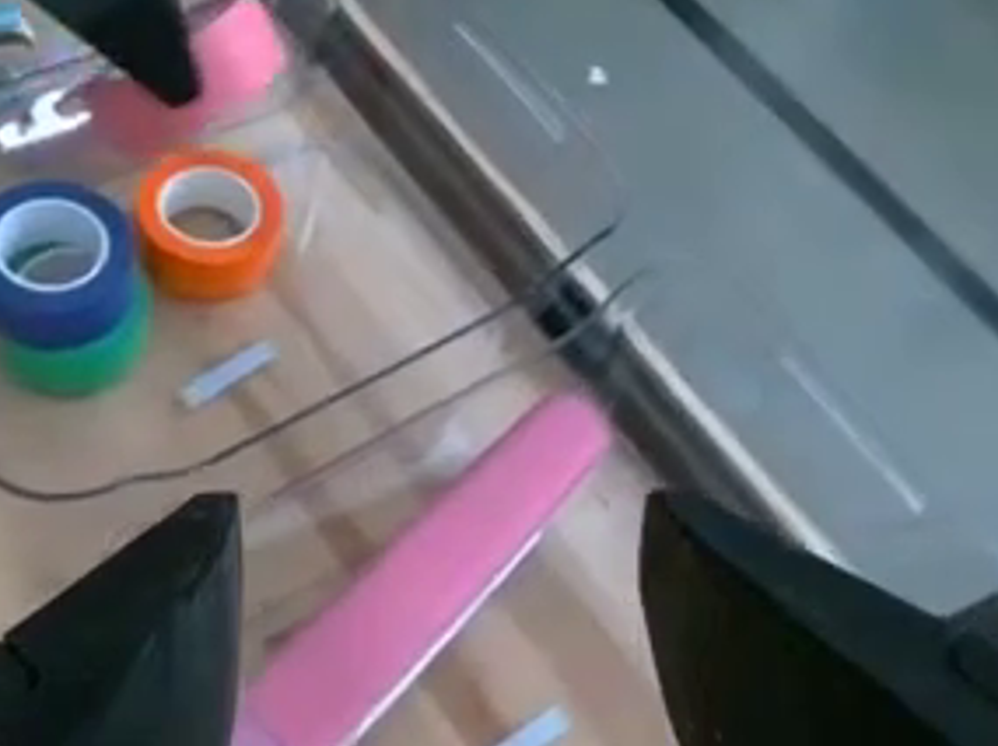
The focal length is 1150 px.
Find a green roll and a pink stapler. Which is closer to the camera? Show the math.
Green roll: at (61, 373), depth ~ 43.3 cm
Pink stapler: at (355, 656), depth ~ 34.4 cm
Compare the depths: 34.4 < 43.3
Closer to the camera: pink stapler
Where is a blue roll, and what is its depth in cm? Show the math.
Pixel: (43, 222)
Edge pixels: (41, 184), (63, 344)
Size in pixels = sqrt((63 - 41)**2 + (344 - 184)**2) = 162 px
Physical size ~ 6.3 cm
Distance = focal length * physical size / size in pixels = 1150 * 6.3 / 162 = 44.7 cm
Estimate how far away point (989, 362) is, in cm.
167.3
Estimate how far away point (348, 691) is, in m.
0.341
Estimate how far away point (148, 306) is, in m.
0.475
